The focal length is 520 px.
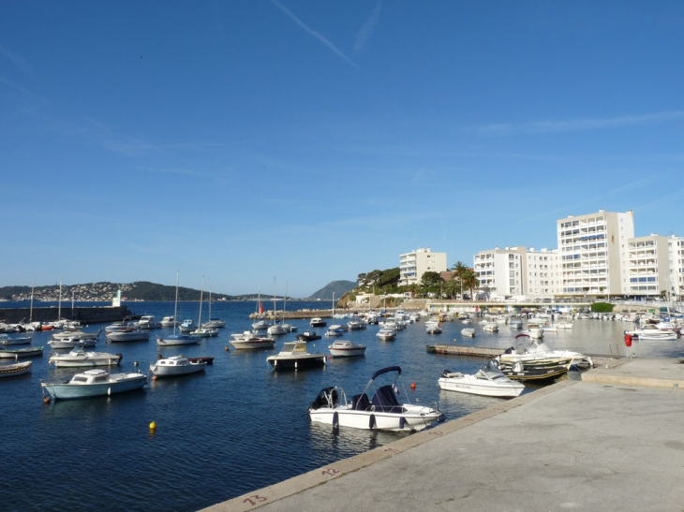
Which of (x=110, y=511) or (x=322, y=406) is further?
(x=322, y=406)

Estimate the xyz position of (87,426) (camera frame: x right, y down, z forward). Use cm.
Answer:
(-1422, 953, 2909)

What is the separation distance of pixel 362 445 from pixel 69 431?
16.1 m

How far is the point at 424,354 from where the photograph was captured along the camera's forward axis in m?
60.5

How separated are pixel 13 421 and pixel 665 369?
122ft

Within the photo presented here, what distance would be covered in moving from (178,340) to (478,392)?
5457cm

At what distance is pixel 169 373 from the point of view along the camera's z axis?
43969 millimetres

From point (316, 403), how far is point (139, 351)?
1972 inches

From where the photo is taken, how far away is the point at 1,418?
3091cm

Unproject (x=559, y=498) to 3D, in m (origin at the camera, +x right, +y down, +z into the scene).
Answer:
(4.73, 5.27, 11.30)

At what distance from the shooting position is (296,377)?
145 ft

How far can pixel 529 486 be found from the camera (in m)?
12.1

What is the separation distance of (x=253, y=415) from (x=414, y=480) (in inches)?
781

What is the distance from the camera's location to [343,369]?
49531 millimetres

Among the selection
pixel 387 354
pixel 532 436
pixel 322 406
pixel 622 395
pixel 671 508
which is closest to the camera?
pixel 671 508

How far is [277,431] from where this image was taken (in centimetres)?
2689

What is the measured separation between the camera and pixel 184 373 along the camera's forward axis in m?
44.8

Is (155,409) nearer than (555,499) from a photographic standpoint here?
No

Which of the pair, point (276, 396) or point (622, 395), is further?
point (276, 396)

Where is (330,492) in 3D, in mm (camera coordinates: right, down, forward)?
(-271, 5489, 12055)

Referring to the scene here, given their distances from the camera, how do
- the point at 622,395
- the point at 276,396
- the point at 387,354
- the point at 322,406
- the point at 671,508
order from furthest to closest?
1. the point at 387,354
2. the point at 276,396
3. the point at 322,406
4. the point at 622,395
5. the point at 671,508

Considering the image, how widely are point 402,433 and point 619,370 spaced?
1294 cm

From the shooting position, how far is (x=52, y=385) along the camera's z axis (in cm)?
3491
